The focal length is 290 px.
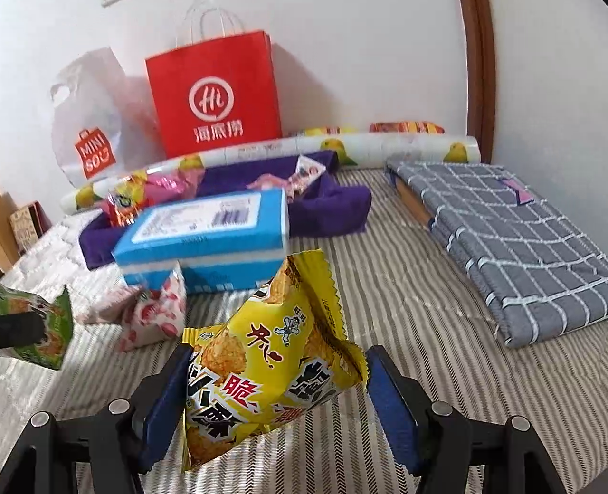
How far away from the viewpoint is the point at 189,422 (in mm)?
84

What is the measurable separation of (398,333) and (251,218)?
0.144m

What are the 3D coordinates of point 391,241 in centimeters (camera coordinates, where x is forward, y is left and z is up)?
(30.0, -9.2, 0.7)

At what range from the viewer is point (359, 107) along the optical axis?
1.948 ft

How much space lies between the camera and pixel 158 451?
0.201ft

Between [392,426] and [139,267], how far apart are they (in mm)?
232

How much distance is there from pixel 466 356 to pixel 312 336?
141 millimetres

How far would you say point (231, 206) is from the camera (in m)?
0.255

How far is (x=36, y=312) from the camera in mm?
119

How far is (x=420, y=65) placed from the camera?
0.537 metres

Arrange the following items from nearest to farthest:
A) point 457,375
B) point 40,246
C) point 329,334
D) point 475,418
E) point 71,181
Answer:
point 329,334 → point 475,418 → point 457,375 → point 40,246 → point 71,181

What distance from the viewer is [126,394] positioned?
0.157 m

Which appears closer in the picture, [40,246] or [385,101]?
[40,246]

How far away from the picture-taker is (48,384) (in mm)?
154

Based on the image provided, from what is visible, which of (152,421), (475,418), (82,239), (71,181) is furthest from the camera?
(71,181)

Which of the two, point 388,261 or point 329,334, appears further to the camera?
point 388,261

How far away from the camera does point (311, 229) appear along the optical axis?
12.24 inches

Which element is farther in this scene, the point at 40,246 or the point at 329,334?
the point at 40,246

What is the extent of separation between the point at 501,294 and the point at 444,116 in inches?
23.07

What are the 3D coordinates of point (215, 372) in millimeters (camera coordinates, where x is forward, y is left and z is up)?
(86, 29, -41)

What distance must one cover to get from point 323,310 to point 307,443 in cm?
9.4

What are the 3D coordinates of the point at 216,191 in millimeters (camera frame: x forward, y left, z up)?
(461, 142, 94)

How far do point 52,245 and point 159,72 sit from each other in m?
0.376
